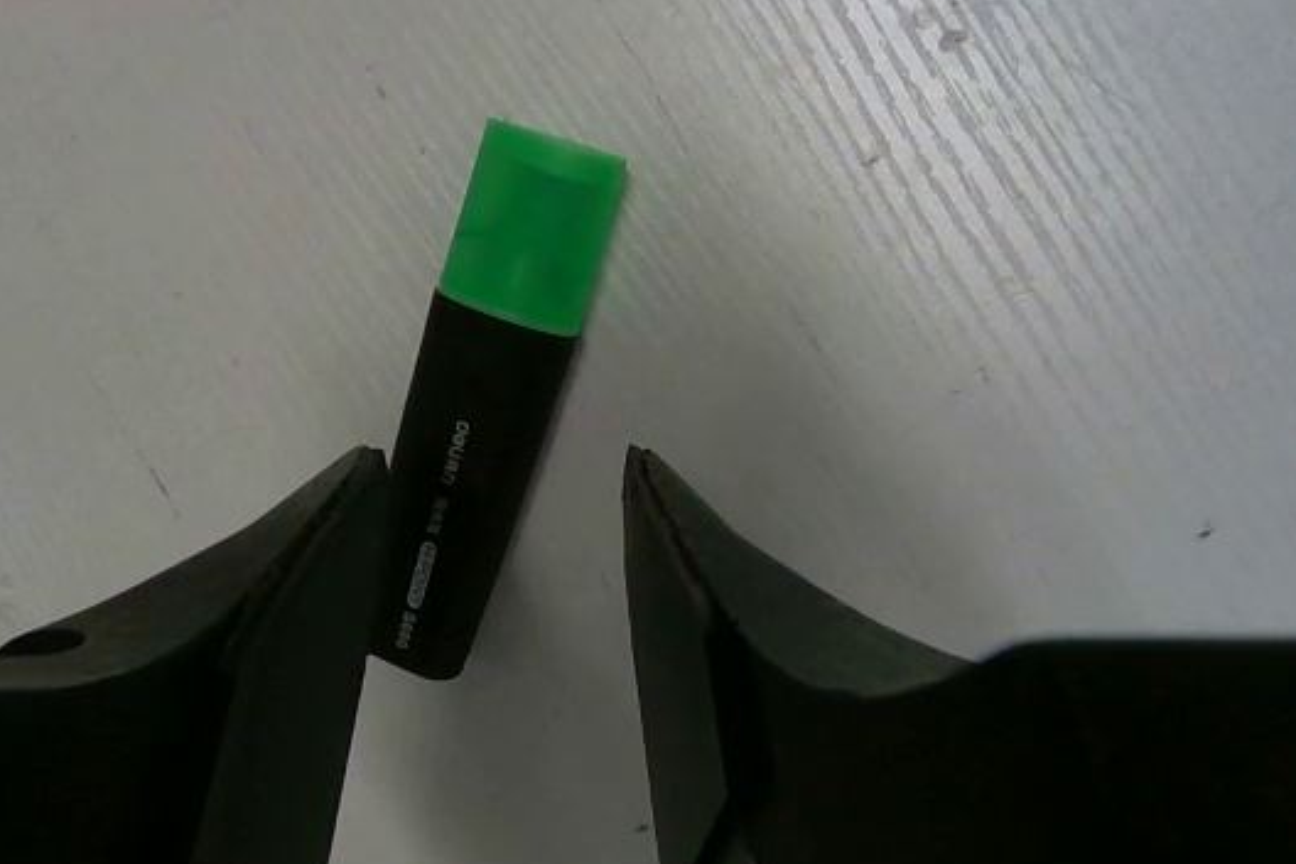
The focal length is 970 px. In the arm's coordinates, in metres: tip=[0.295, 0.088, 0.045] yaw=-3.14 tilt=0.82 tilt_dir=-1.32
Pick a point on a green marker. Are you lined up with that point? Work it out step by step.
Green marker: pixel (524, 266)
Spot straight below the gripper: (546, 441)
Offset right in the image ≈ -0.003 m
Offset up in the image ≈ 0.032 m
Image right, in the arm's axes = (cos(yaw), sin(yaw)) = (cos(-3.14), sin(-3.14)) = (-1.000, -0.002)
Image up, in the arm's axes = (-sin(yaw), cos(yaw)) = (0.002, -1.000)
Move = offset right × image right + offset up × image up = -0.003 × (-1.000, -0.002) + 0.032 × (0.002, -1.000) = (0.003, -0.032) m
Goal = tip + move = (0.295, 0.088) + (0.003, -0.032) = (0.298, 0.056) m
Distance to move = √(0.003² + (-0.032)²) = 0.032 m
Lined up (within 0.02 m)? 0.032 ≥ 0.02, so no
